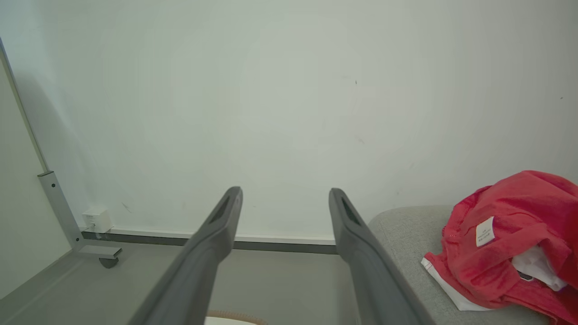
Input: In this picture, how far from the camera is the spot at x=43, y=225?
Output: 69.6 cm
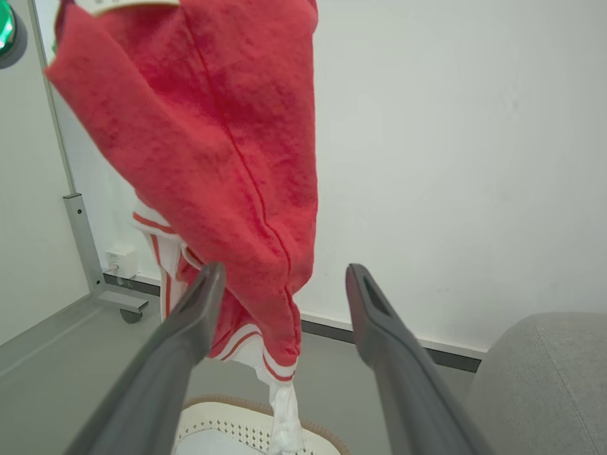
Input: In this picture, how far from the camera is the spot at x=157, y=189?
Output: 11.4 cm
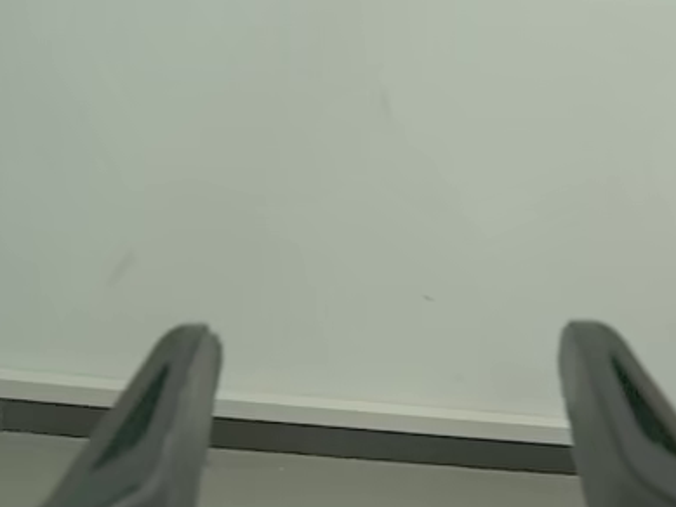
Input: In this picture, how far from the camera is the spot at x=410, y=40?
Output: 67.3 cm
